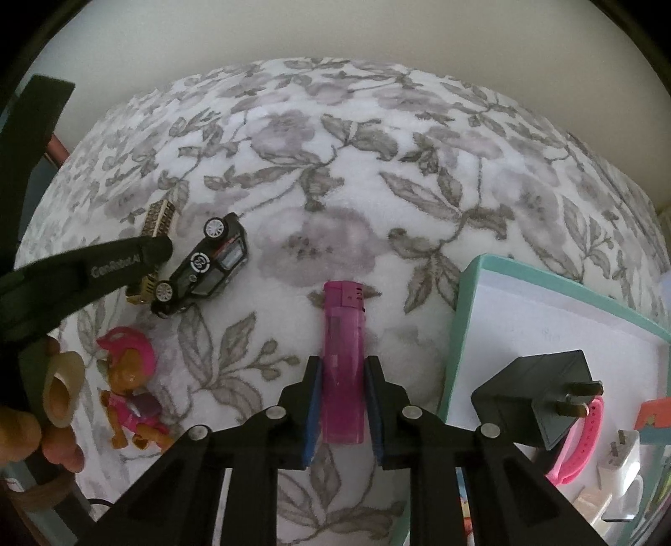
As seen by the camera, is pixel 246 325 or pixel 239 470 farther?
pixel 246 325

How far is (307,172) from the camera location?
0.17 m

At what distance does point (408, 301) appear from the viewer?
0.447 ft

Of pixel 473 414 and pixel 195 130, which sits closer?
pixel 473 414

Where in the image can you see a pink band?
(583, 445)

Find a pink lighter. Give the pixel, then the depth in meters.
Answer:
(343, 361), 0.117 meters

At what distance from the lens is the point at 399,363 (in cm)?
12.7

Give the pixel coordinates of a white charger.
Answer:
[621,466]

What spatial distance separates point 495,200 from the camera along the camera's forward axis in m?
0.15

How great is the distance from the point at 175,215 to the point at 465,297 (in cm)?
20.8

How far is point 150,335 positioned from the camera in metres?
0.14

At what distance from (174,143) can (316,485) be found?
1.088 ft

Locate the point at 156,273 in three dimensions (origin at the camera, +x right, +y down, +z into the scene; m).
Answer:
(-0.127, -0.016, 0.145)

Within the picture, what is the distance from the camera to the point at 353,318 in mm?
124

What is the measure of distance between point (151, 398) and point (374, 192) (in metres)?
0.20

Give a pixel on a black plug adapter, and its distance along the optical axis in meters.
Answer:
(541, 391), 0.068 meters

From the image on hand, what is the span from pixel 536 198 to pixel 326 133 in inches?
6.91

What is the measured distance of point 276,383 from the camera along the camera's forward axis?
0.13 m

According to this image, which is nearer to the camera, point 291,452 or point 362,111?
point 291,452

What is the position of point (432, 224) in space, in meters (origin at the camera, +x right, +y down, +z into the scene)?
(0.057, -0.044, 0.148)

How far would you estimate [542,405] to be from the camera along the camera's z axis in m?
0.07
